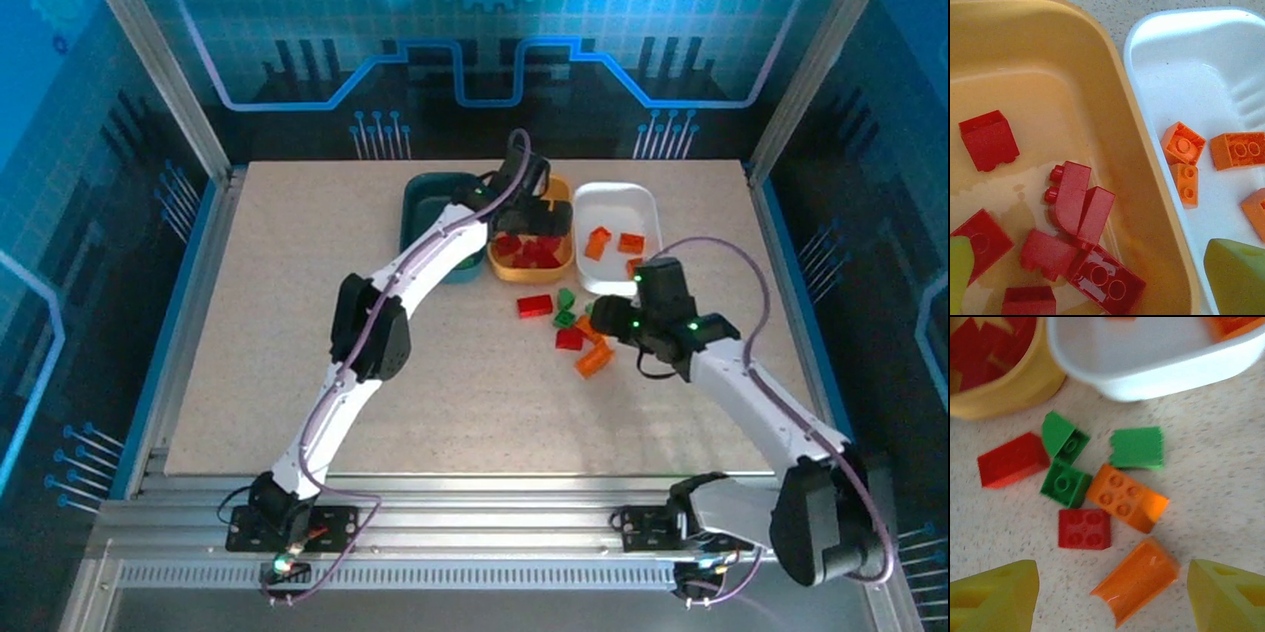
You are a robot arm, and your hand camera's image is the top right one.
For the fingers to point straight at the white tray near (1157, 39), how much horizontal and vertical travel is needed?
Answer: 0.055 m right and 0.064 m up to line up with the white tray near (1157, 39).
how much further does the gripper need to advance to be level with the orange tray near (1143, 170)
Answer: Estimated 0.076 m.
What's the approach distance from the fingertips to the white tray near (1157, 39)?
Answer: About 0.162 m.
